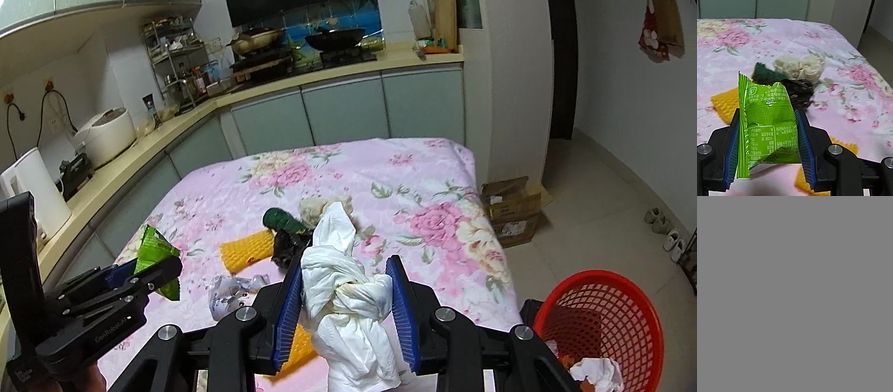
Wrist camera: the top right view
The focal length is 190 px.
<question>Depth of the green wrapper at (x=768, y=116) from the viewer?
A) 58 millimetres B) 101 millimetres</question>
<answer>B)</answer>
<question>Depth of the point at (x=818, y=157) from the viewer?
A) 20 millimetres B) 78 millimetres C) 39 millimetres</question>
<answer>B)</answer>
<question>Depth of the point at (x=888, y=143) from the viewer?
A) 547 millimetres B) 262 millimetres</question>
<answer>B)</answer>
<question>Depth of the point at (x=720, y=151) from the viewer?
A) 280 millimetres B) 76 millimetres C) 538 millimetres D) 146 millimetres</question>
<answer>B)</answer>
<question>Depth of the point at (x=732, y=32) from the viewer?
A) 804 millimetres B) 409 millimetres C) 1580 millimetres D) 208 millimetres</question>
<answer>B)</answer>
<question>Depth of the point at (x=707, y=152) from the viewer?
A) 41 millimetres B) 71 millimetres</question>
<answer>B)</answer>
